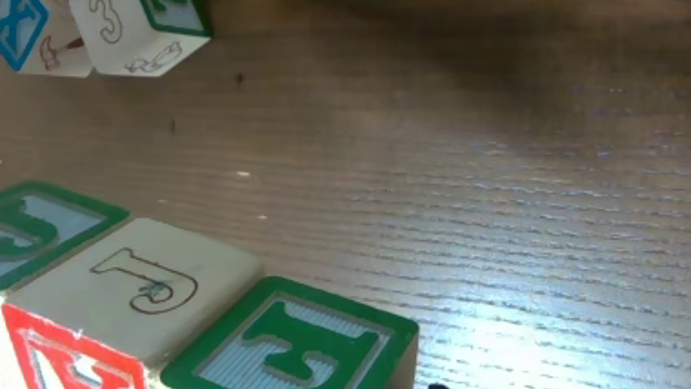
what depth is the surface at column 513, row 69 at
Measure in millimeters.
173
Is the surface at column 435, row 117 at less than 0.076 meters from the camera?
No
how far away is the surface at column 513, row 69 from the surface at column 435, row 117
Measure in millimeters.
28
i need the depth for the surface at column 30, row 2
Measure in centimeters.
22.7
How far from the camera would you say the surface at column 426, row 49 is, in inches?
7.3
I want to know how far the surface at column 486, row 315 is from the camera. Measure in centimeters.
18.5
